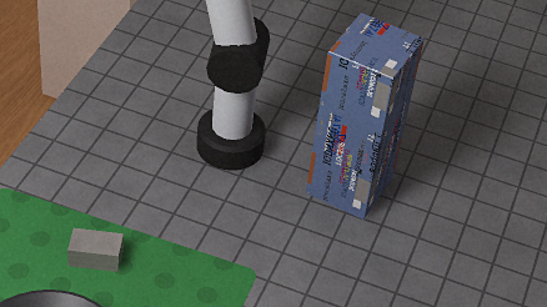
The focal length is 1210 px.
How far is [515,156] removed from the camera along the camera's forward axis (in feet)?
4.481

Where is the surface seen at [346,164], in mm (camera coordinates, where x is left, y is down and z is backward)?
(-75, 11, -1237)

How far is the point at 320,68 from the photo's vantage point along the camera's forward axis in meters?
1.445

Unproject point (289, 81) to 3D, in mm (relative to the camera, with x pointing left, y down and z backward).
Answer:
(-19, -85, -1422)

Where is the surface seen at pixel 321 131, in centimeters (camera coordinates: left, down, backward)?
(-4.9, -2.2, -122.6)

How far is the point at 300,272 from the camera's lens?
1.216 metres

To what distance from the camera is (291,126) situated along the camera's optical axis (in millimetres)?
1368

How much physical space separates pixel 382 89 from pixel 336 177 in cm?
14.3

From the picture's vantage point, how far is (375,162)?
121.5 centimetres

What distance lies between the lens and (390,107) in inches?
46.17

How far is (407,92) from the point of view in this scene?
47.88 inches

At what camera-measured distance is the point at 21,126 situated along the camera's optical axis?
2.557 m

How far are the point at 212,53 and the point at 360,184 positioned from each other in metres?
0.203

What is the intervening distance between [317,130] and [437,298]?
20.8 cm

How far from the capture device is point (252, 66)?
1.206 metres
